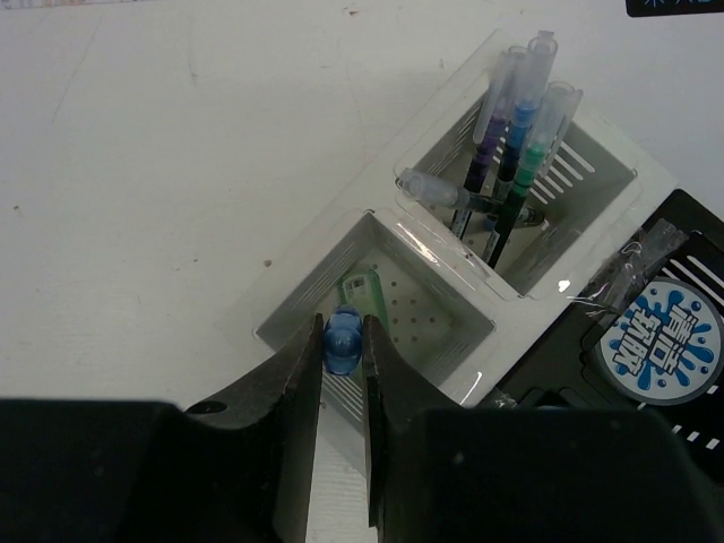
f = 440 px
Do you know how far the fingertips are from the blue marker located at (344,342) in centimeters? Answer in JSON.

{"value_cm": 1.0}

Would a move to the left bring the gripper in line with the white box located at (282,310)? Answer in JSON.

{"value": true}

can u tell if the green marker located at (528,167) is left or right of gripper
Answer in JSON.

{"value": "right"}

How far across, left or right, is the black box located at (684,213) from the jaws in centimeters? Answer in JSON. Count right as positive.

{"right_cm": 14.6}

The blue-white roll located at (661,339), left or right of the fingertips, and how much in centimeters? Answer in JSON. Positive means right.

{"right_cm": 15.5}

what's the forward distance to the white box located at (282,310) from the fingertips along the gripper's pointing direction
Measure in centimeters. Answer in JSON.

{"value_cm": 3.4}

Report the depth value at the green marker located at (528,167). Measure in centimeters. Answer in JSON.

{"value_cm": 21.2}

